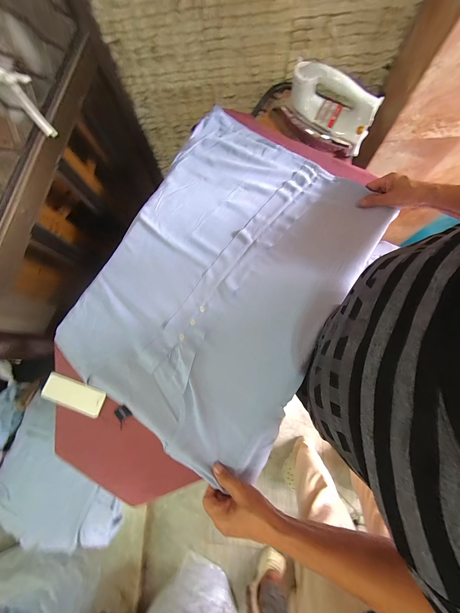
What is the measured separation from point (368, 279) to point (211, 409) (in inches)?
12.89

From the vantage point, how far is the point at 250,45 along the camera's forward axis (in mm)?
514

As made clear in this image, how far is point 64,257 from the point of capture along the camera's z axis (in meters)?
0.483

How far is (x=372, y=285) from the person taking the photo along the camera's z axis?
22.9cm

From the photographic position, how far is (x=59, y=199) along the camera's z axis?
1.781ft

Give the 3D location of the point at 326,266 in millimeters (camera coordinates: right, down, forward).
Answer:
(206, -86, 443)

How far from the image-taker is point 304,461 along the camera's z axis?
0.928m

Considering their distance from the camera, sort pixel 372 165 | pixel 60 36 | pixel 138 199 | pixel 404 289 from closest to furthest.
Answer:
pixel 404 289, pixel 60 36, pixel 372 165, pixel 138 199

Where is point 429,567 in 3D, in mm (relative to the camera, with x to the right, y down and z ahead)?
(124, 162, 129)

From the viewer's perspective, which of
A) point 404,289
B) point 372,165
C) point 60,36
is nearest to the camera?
point 404,289

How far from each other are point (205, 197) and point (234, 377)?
0.408 meters

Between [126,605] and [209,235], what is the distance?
162.7 cm

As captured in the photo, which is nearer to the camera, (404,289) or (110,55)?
(404,289)

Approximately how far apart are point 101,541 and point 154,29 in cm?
131.7

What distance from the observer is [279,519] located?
0.951 ft

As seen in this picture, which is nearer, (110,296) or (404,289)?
(404,289)

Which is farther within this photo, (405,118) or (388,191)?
(405,118)

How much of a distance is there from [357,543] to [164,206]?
2.164 feet

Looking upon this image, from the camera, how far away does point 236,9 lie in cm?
45.8

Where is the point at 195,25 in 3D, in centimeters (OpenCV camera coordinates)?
(-8.0, -64.8, 48.1)

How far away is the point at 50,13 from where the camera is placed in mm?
378

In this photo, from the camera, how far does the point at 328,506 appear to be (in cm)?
62.4

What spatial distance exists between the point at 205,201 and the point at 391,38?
58.5cm
